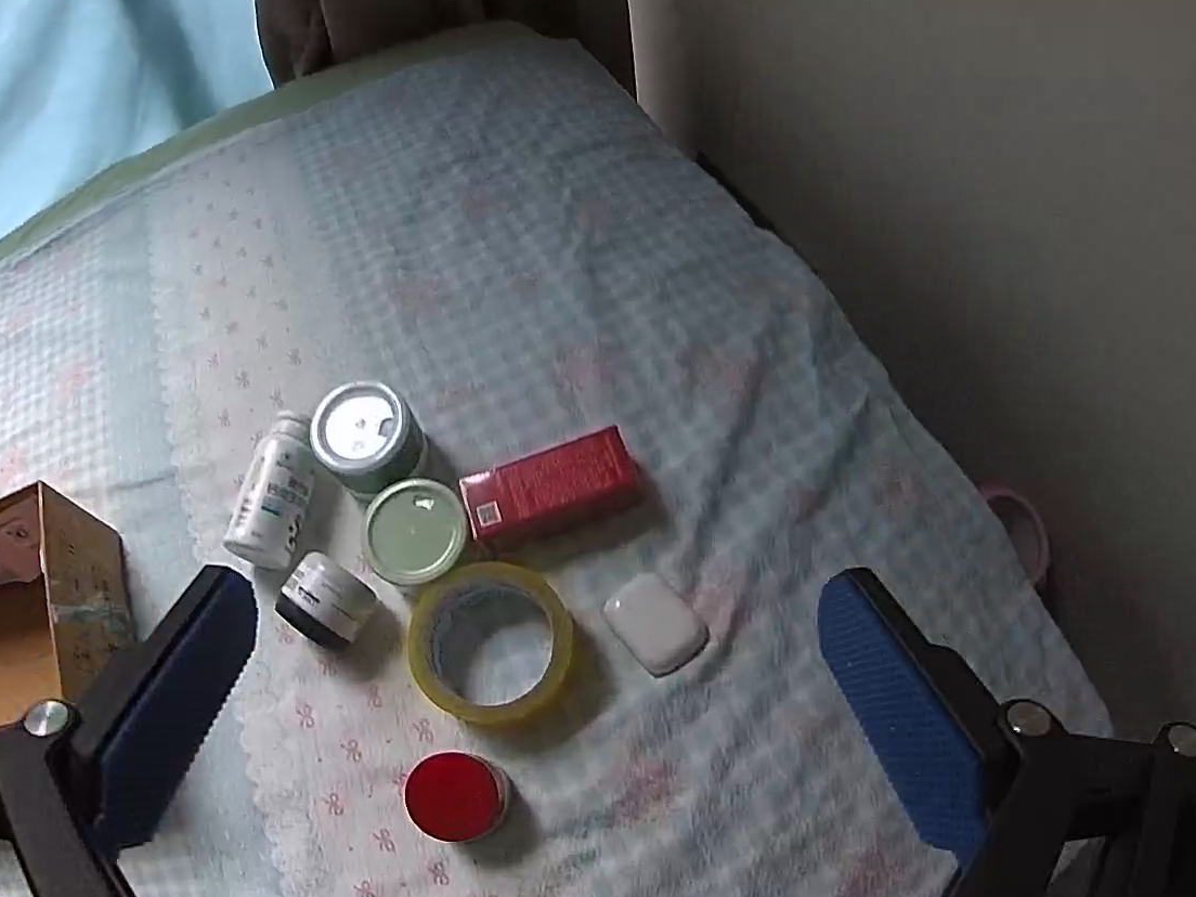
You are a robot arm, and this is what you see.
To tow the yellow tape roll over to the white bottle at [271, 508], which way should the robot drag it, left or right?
left
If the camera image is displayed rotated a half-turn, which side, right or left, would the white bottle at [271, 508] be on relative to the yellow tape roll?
right
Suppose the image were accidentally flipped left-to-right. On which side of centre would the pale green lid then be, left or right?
right
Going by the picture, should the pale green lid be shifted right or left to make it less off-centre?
right
